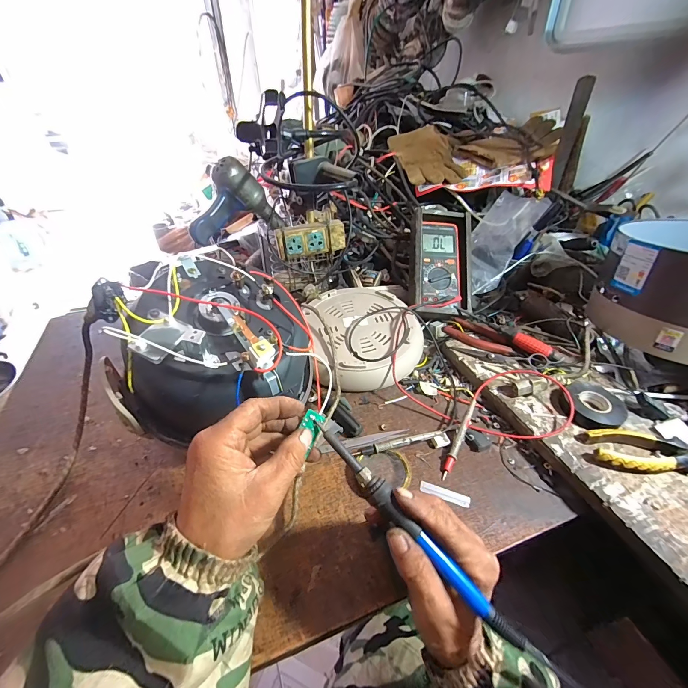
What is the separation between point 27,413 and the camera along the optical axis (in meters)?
0.434

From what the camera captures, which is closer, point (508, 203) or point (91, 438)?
point (91, 438)

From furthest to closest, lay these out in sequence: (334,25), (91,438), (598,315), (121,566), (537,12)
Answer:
(334,25), (537,12), (598,315), (91,438), (121,566)

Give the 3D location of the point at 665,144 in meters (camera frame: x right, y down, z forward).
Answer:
(0.704, -0.437, 0.708)

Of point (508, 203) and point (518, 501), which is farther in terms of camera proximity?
point (508, 203)

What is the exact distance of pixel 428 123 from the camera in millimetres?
893

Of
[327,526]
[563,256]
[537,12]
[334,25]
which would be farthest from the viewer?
[334,25]

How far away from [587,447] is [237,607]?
0.420 metres

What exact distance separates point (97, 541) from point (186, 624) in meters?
0.216

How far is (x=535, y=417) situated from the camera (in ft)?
1.440

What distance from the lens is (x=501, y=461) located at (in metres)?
0.421

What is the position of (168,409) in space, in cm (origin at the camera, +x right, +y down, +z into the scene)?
(-17.9, 6.6, 32.9)

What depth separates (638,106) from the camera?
2.427 feet

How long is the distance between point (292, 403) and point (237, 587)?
134 millimetres

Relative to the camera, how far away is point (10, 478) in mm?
370

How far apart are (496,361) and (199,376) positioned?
429mm

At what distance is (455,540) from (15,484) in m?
0.474

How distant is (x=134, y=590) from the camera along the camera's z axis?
0.626ft

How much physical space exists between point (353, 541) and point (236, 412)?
20.1 cm

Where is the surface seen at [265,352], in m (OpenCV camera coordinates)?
(-0.071, 0.007, 0.289)

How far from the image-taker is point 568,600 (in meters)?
0.925

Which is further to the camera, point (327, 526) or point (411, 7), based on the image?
point (411, 7)

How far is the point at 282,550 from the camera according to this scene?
1.079ft
